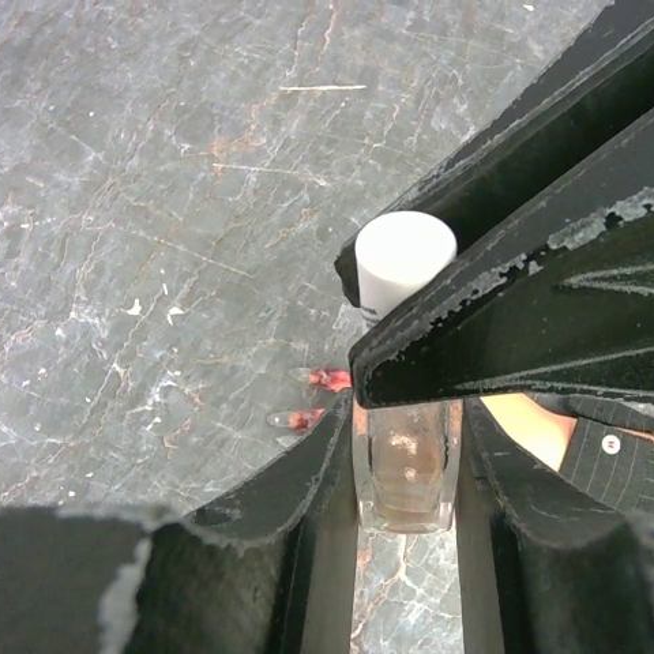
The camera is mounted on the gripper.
<question>If the image is covered over from the bottom upward, is the white cap near x=405, y=244 hidden before the small bottle near x=405, y=436?</question>
<answer>No.</answer>
<question>If you slide a sheet of paper up over the printed photo from its bottom edge, which of the white cap near x=405, y=244 or the small bottle near x=405, y=436 gets hidden first?</question>
<answer>The small bottle.</answer>
